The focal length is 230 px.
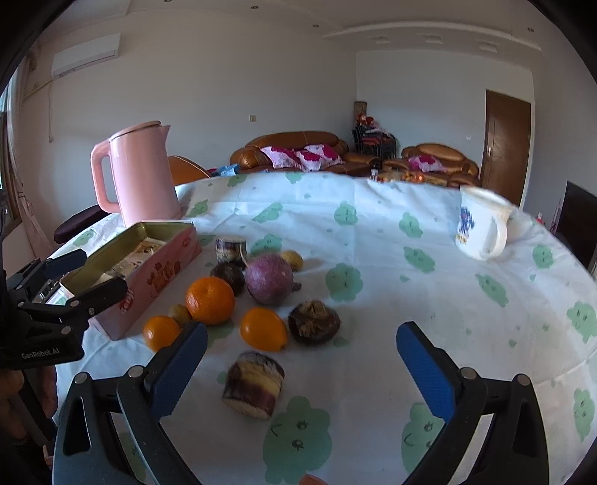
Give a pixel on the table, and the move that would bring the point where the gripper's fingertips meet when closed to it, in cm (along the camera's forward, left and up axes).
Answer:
[466, 298], offset (8.4, -19.1, -1.2)

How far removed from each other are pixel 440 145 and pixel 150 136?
3.966 m

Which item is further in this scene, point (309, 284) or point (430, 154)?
point (430, 154)

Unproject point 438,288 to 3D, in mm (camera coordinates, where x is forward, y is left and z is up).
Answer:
(232, -160, -37)

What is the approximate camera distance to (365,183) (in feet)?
1.411

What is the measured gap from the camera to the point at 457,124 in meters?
2.719

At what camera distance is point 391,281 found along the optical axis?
9.83 inches

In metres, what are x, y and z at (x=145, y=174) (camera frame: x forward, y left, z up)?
(0.347, 0.301, 0.161)

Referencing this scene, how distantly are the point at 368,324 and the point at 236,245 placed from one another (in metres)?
0.173

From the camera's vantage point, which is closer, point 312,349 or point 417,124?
point 312,349

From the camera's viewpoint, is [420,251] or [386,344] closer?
[386,344]

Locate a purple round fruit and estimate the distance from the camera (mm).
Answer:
(269, 279), 204 mm

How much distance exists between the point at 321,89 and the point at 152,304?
13.571 feet

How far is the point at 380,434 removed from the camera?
0.367 feet

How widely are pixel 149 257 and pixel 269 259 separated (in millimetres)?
149

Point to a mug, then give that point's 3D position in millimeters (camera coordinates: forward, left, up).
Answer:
[481,227], at (258, -265, 43)

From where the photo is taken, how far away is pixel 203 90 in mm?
1955

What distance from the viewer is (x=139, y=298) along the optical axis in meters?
0.210

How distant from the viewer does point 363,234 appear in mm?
355

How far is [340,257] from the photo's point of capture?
29.9 centimetres
